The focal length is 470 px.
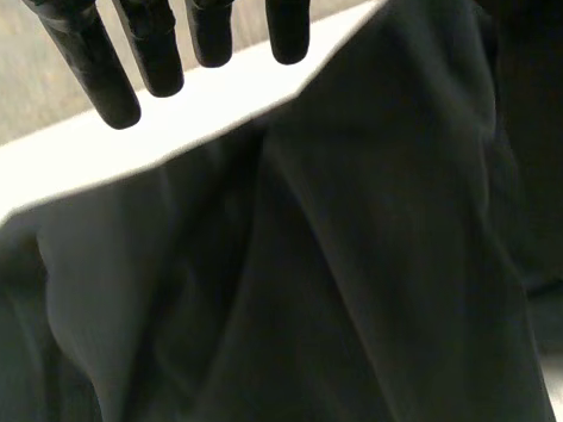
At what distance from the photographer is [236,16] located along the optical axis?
0.727 m

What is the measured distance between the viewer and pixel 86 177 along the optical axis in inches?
21.20

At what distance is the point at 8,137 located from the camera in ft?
2.355

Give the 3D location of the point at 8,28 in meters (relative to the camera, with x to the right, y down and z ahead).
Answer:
(-0.368, -0.247, 0.654)

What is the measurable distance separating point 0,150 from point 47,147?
0.101 meters

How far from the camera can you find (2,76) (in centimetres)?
68.0

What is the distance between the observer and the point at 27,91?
2.285 feet

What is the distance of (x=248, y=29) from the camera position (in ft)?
2.436

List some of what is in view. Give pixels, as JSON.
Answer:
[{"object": "creased cloth", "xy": [337, 334]}]

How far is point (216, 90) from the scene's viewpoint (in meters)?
0.631

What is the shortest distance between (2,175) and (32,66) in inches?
6.65

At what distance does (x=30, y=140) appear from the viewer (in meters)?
0.705

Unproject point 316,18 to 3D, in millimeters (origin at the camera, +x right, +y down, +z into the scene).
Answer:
(56, -311, 764)
